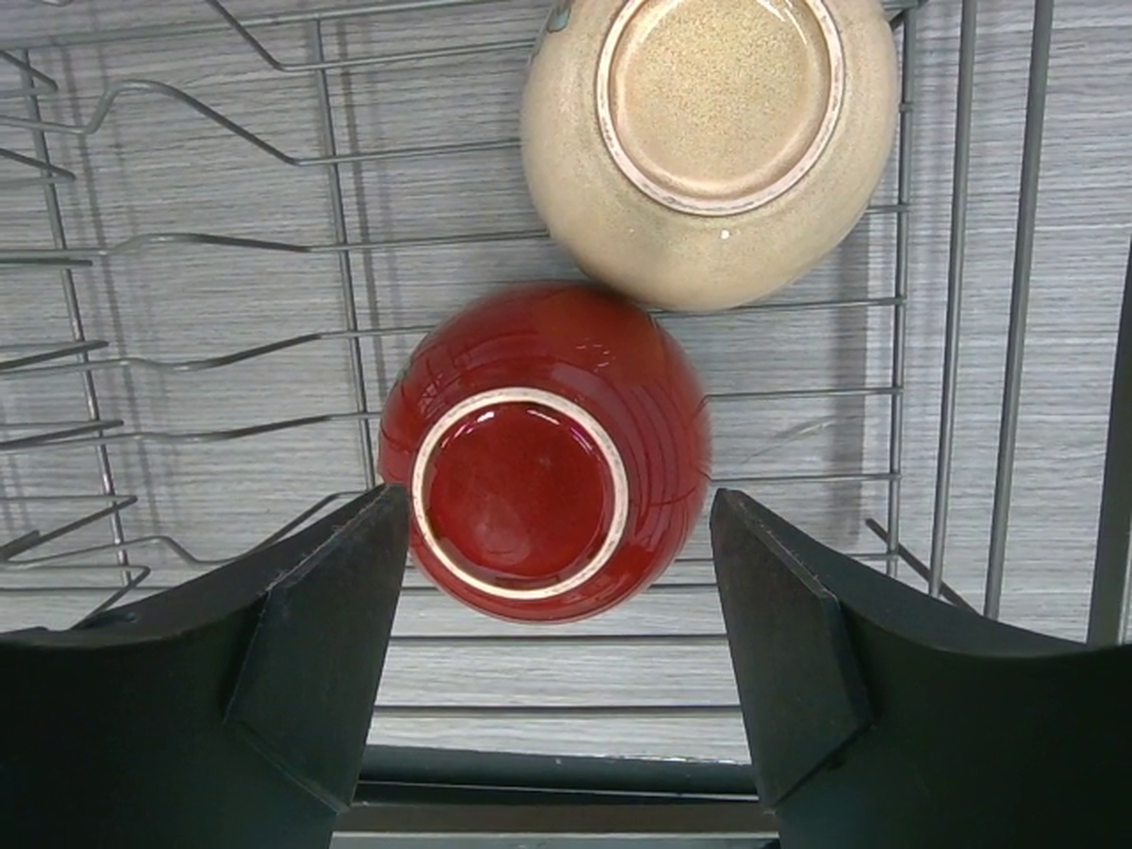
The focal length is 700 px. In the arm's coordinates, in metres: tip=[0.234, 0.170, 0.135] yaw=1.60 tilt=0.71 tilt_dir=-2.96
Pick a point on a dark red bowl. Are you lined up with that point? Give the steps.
Dark red bowl: at (545, 453)
Going straight down, the gripper lands at: (574, 469)
Error right in the image: about -0.007 m
Error up in the image: about 0.004 m
Image right, in the arm's axes = (cos(yaw), sin(yaw)) = (cos(1.60), sin(1.60)) = (-0.029, 1.000)
Image up, in the arm's axes = (-sin(yaw), cos(yaw)) = (-1.000, -0.029)
Move = error right * image right + error up * image up = -0.007 * (-0.029, 1.000) + 0.004 * (-1.000, -0.029) = (-0.004, -0.007) m
Goal = tip + move = (0.234, 0.170) + (-0.004, -0.007) = (0.230, 0.163) m
Distance to move = sqrt((-0.004)^2 + (-0.007)^2) = 0.008 m
Lined up (within 0.02 m)? 0.008 < 0.02, so yes
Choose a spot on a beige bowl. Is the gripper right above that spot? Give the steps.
Beige bowl: at (713, 138)
Going straight down, the gripper lands at: (574, 469)
Error right in the image: about 0.033 m
Error up in the image: about 0.083 m
Image right, in the arm's axes = (cos(yaw), sin(yaw)) = (cos(1.60), sin(1.60)) = (-0.029, 1.000)
Image up, in the arm's axes = (-sin(yaw), cos(yaw)) = (-1.000, -0.029)
Move = error right * image right + error up * image up = 0.033 * (-0.029, 1.000) + 0.083 * (-1.000, -0.029) = (-0.084, 0.031) m
Goal = tip + move = (0.234, 0.170) + (-0.084, 0.031) = (0.150, 0.201) m
Distance to move = sqrt((-0.084)^2 + 0.031^2) = 0.090 m
Lined up (within 0.02 m)? 0.090 >= 0.02, so no
